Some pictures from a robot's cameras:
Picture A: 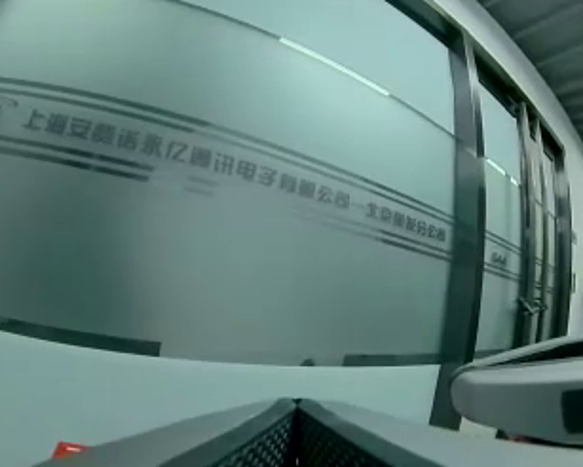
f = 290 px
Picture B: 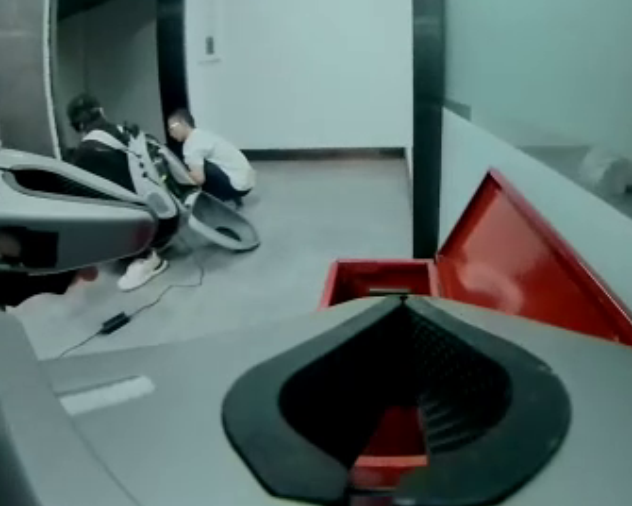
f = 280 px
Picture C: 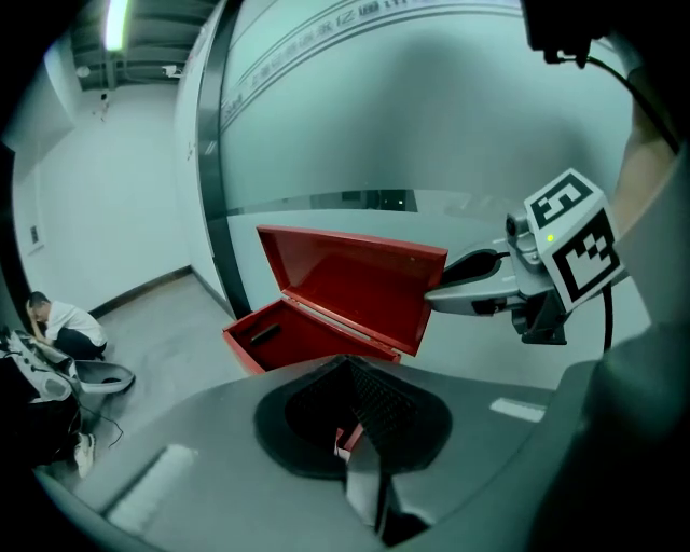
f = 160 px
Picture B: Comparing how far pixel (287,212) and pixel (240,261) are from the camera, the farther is pixel (287,212).
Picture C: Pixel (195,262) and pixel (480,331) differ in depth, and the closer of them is pixel (480,331).
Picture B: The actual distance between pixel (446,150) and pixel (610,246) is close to 840 mm.
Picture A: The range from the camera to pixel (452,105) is 1295 mm.
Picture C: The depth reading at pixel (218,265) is 825 mm.
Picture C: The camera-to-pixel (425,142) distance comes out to 249 mm.
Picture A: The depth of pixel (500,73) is 1562 mm.
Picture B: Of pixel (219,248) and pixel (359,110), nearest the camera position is pixel (219,248).
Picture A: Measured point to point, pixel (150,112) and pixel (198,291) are 502 mm apart.
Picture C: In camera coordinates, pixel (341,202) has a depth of 397 mm.
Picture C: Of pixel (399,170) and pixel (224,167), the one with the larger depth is pixel (224,167).
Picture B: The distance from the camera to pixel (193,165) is 2008 mm.
